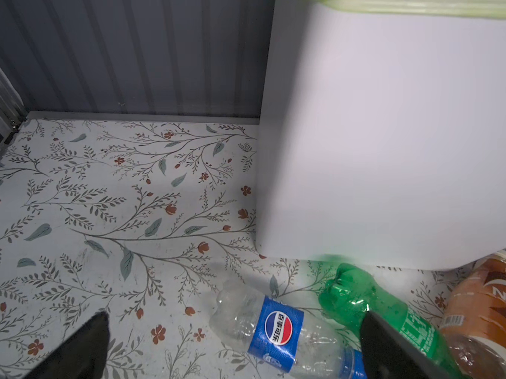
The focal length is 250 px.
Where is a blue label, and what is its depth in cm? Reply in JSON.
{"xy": [274, 343], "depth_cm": 23.6}
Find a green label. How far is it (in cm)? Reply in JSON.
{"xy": [417, 330], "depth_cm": 24.1}
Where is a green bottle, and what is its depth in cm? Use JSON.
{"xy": [351, 294], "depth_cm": 26.3}
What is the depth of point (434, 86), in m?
0.13
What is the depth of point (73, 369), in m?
0.07
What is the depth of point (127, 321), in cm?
28.6
